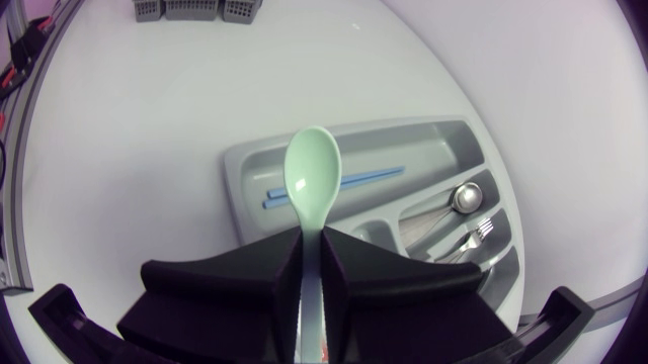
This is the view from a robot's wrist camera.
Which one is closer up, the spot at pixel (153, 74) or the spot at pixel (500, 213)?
spot at pixel (153, 74)
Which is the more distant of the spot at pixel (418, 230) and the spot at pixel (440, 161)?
spot at pixel (440, 161)
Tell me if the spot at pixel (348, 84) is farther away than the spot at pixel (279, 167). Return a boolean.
True
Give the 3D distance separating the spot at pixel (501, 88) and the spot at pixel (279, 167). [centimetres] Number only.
57
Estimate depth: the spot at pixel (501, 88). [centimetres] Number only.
41
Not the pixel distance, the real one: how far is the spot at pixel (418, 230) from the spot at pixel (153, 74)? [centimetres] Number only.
38
